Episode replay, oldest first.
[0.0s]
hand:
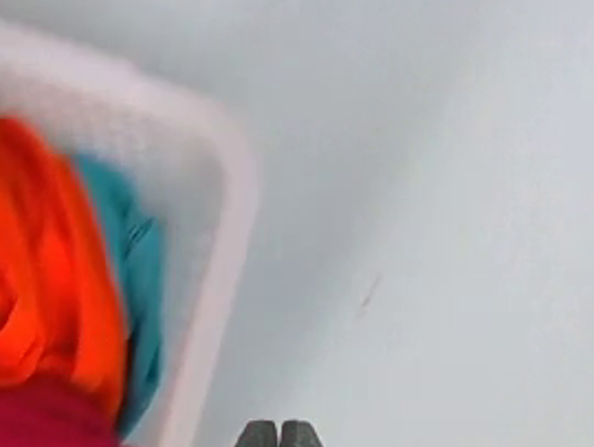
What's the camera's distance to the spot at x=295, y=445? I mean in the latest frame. 12.5 cm
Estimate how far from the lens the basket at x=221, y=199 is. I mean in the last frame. 35.0 cm
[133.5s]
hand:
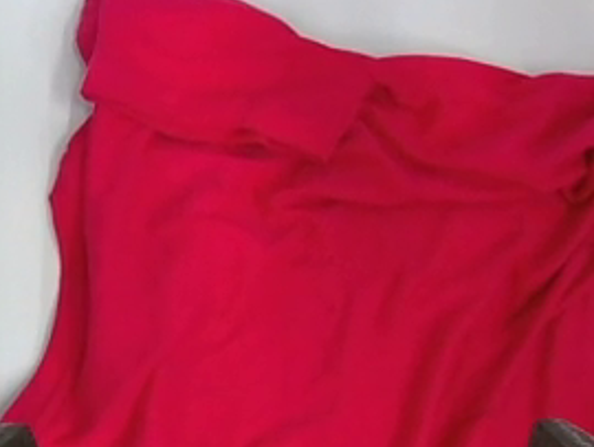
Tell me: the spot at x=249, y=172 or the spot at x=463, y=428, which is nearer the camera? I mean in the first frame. The spot at x=249, y=172
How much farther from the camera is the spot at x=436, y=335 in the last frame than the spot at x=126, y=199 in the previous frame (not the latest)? 13.6 cm
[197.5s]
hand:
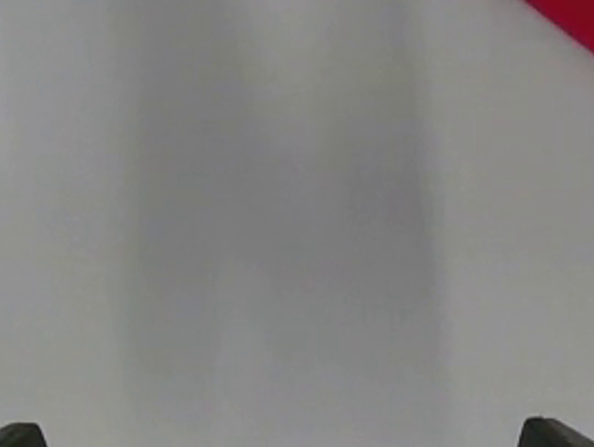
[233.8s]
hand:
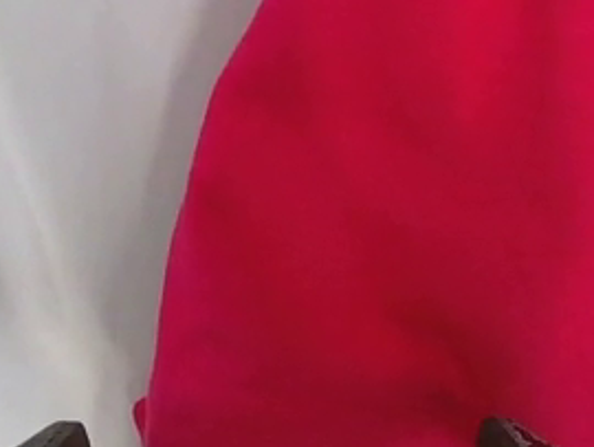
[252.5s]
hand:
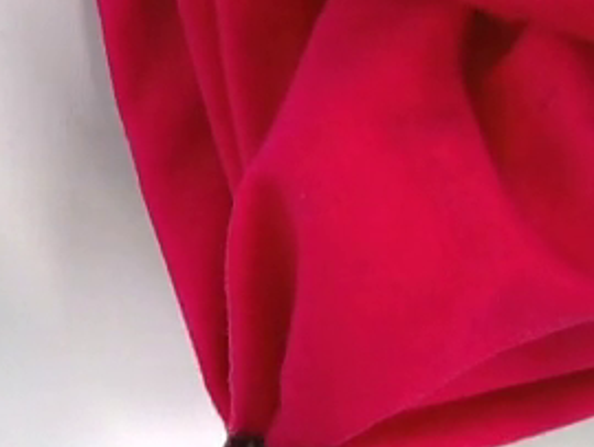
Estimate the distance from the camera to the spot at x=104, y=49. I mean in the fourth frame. 15.9 cm
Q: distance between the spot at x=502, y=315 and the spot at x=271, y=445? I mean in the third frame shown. 7.2 cm
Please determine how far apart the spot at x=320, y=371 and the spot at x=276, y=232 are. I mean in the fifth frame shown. 2.1 cm
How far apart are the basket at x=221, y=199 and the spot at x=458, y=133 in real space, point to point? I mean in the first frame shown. 16.2 cm
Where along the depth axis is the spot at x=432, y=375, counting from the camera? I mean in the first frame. 44.6 cm
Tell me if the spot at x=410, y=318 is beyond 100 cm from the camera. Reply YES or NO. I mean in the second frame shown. NO
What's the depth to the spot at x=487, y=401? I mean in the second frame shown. 53.0 cm
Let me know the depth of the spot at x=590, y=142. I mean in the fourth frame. 15.2 cm
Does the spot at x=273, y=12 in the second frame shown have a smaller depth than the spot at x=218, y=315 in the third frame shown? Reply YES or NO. NO
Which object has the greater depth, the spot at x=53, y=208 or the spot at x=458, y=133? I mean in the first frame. The spot at x=458, y=133
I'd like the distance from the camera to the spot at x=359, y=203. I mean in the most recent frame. 12.4 cm
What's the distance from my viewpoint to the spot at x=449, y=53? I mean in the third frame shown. 21.2 cm
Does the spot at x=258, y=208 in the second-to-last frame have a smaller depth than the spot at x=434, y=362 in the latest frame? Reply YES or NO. NO
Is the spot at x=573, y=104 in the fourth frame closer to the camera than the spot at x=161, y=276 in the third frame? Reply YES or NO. YES
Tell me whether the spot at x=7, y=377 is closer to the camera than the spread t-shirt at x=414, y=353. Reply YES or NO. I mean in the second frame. YES
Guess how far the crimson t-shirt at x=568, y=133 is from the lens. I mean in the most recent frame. 12.9 cm
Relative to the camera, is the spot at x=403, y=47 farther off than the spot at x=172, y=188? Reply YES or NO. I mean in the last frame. NO
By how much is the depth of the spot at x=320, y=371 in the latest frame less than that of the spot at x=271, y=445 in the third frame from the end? 10.9 cm
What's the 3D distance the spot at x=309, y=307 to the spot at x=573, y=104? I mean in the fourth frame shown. 5.7 cm
